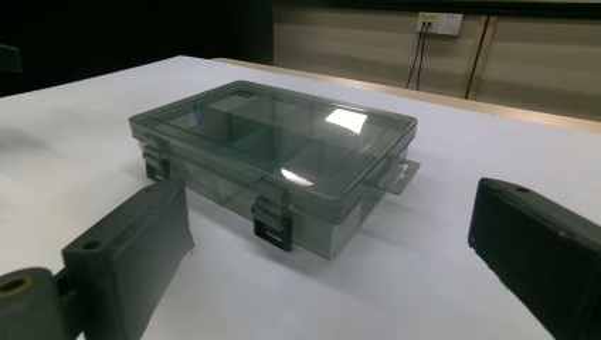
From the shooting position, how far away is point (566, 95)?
1.218 meters

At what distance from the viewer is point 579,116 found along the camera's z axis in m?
1.227

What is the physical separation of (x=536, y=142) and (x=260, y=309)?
0.313 metres

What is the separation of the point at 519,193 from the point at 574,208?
7.66 inches

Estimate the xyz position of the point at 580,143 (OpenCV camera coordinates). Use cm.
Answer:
(27.4, -2.5, 29.9)

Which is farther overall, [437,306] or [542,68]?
[542,68]

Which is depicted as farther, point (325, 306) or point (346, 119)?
point (346, 119)

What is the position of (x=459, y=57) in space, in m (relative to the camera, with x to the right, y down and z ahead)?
(0.691, -0.484, 1.323)

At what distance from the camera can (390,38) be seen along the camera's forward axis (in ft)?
4.693

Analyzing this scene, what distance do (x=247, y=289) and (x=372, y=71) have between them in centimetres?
154.5

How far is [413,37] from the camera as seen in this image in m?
1.379

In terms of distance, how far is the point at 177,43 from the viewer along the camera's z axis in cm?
103.6

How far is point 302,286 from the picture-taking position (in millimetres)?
166

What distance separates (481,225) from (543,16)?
1.088 meters

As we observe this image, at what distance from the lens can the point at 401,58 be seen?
144.8 centimetres

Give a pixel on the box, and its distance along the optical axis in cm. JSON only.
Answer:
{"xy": [277, 152], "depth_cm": 22.0}

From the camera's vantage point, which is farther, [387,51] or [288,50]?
[288,50]

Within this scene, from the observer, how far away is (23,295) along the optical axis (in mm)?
49
